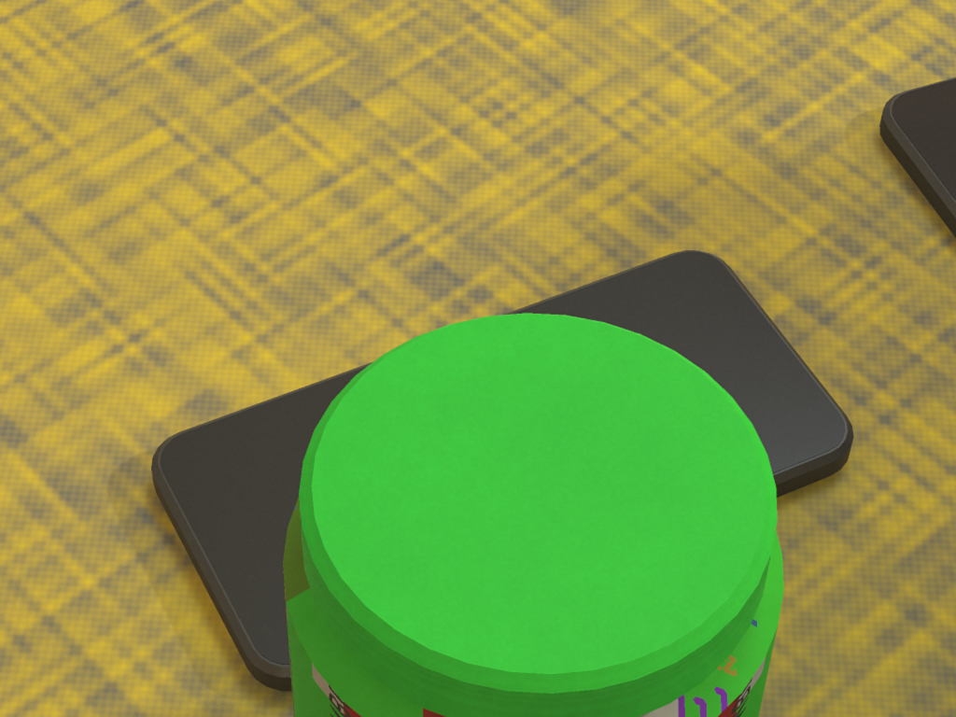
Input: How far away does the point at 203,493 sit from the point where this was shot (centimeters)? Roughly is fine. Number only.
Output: 48
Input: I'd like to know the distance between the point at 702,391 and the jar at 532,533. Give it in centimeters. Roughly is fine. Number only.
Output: 4
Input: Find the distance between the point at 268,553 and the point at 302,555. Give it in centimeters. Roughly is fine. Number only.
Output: 11
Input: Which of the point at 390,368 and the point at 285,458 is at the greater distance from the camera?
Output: point at 285,458
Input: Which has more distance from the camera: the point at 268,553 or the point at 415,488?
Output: point at 268,553
